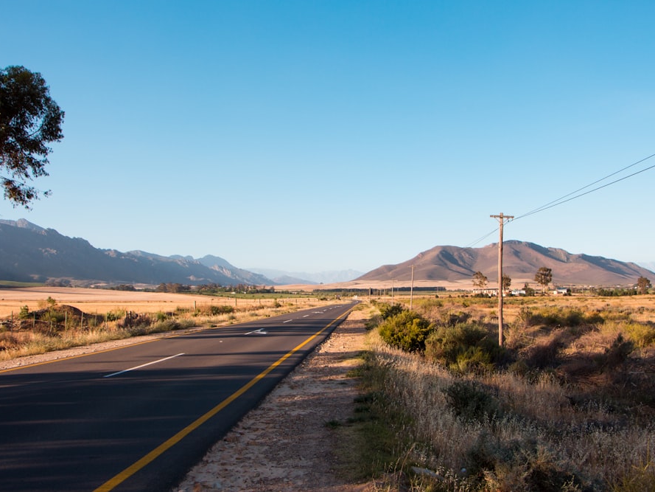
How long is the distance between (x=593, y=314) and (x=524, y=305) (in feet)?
103

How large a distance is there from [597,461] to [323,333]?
1990 cm

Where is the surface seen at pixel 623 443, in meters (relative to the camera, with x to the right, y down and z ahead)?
(4.43, 2.95, 7.27)

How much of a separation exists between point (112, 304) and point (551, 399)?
261 feet

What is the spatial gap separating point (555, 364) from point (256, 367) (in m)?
10.5

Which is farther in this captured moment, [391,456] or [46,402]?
[46,402]

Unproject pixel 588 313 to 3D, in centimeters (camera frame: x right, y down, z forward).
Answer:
(2180, 561, 4064)

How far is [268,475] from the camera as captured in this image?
5586mm

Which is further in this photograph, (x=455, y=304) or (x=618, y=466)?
(x=455, y=304)

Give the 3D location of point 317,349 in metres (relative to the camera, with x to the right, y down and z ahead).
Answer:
(-0.41, 4.13, 19.45)

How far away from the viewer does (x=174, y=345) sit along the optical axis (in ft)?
62.7

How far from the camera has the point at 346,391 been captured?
417 inches

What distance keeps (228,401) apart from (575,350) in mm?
13553

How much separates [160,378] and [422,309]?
3778 centimetres

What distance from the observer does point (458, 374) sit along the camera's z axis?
1545 centimetres

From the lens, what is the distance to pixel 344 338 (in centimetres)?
2451

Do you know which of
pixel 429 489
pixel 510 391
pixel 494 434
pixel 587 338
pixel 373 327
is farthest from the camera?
pixel 373 327

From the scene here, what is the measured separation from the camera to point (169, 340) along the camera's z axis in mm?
21348

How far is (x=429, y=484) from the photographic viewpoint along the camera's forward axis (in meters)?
4.98

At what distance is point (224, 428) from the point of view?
7.43 meters

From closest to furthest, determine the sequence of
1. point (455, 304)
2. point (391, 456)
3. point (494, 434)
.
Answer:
1. point (391, 456)
2. point (494, 434)
3. point (455, 304)

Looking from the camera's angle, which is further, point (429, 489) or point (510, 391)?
point (510, 391)

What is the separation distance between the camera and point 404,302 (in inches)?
2896
